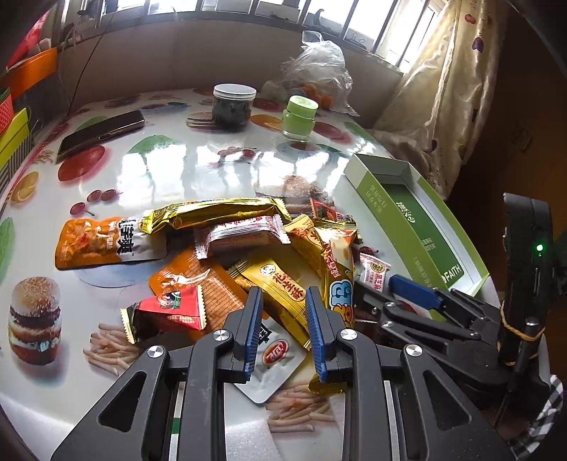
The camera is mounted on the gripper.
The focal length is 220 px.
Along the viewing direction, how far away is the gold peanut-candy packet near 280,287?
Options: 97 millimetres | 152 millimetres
152 millimetres
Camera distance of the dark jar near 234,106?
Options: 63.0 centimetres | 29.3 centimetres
29.3 centimetres
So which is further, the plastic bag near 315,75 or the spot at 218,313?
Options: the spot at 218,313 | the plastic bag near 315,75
the plastic bag near 315,75
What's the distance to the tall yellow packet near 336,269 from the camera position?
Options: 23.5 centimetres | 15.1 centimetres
15.1 centimetres
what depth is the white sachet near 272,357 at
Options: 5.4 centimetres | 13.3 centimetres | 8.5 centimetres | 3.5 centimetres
13.3 centimetres
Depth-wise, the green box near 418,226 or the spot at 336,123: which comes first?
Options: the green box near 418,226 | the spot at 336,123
the green box near 418,226
